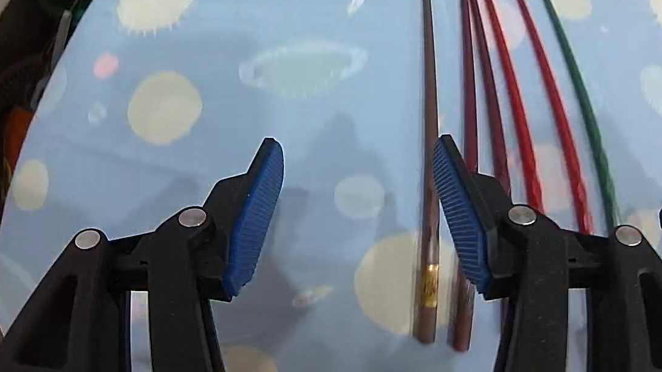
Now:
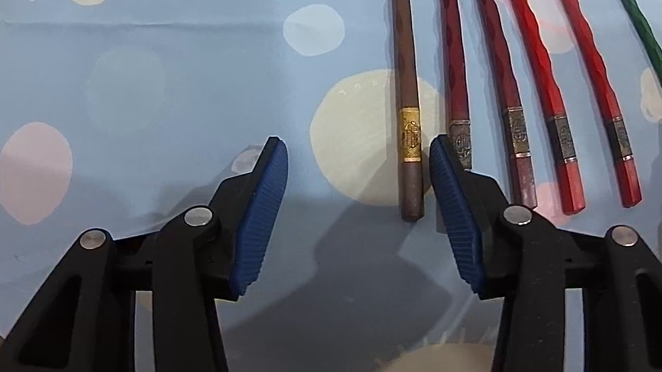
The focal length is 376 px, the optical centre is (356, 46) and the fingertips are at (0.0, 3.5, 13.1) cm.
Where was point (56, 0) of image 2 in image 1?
[119, 130]
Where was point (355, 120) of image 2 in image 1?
[390, 272]
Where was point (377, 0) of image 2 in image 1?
[412, 171]
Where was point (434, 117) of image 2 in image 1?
[450, 269]
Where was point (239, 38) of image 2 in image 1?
[295, 200]
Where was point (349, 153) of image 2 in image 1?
[384, 297]
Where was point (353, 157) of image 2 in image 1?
[387, 301]
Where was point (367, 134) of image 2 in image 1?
[398, 284]
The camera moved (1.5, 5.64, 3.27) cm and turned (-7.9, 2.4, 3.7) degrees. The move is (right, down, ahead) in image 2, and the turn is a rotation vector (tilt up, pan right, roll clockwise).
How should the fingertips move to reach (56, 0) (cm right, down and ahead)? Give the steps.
Same point in image 1: (119, 130)
Lens distortion: too large to triangulate
Estimated depth ≈ 14.9 cm
Right of the camera ≈ -15.7 cm
Down from the camera ≈ -2.4 cm
Offset = (right, down, depth) − fingertips = (-15.7, -2.4, 14.9) − (0.0, 3.5, 13.1) = (-15.7, -5.9, 1.8) cm
Between the fingers? no
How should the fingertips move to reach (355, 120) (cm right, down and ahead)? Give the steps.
Same point in image 1: (390, 272)
Lens distortion: too large to triangulate
Estimated depth ≈ 13.3 cm
Right of the camera = (x − centre x) × depth ÷ focal length = (355 − 356) × 13.3 ÷ 376 = 0.0 cm
Down from the camera = (y − centre y) × depth ÷ focal length = (120 − 46) × 13.3 ÷ 376 = 2.6 cm
Offset = (right, down, depth) − fingertips = (0.0, 2.6, 13.3) − (0.0, 3.5, 13.1) = (0.0, -0.9, 0.2) cm
Between the fingers? yes
